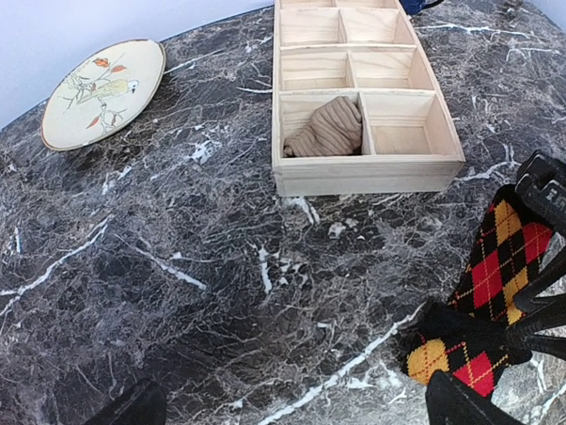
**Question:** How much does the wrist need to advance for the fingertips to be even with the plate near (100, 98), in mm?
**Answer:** Approx. 334 millimeters

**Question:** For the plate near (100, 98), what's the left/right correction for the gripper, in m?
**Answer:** 0.258 meters to the left

